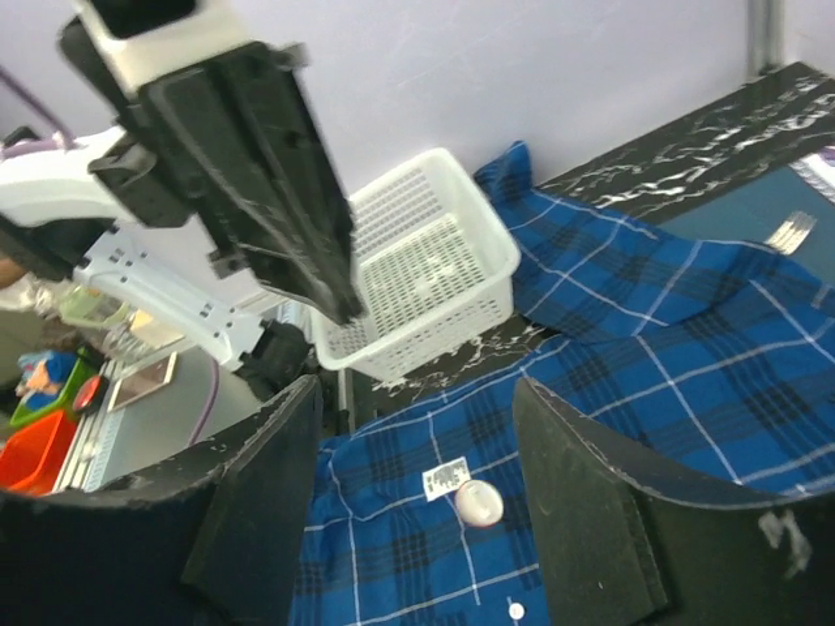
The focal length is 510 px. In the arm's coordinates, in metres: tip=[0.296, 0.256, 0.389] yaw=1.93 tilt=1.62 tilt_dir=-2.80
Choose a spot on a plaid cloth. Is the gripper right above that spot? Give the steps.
Plaid cloth: pixel (694, 346)
Where the gripper would land: below the image
Offset right in the image ≈ 0.139 m
Offset up in the image ≈ 0.228 m
Image right, in the arm's axes = (cos(yaw), sin(yaw)) = (cos(1.93), sin(1.93)) = (-0.352, 0.936)
Image up, in the arm's axes = (-sin(yaw), cos(yaw)) = (-0.936, -0.352)
Move = offset right * image right + offset up * image up = 0.139 * (-0.352, 0.936) + 0.228 * (-0.936, -0.352) = (-0.262, 0.050) m
Goal = tip + move = (0.296, 0.256) + (-0.262, 0.050) = (0.034, 0.306) m
Length of the move = sqrt((-0.262)^2 + 0.050^2) = 0.267 m
Lined up (within 0.02 m)? 0.267 >= 0.02, so no
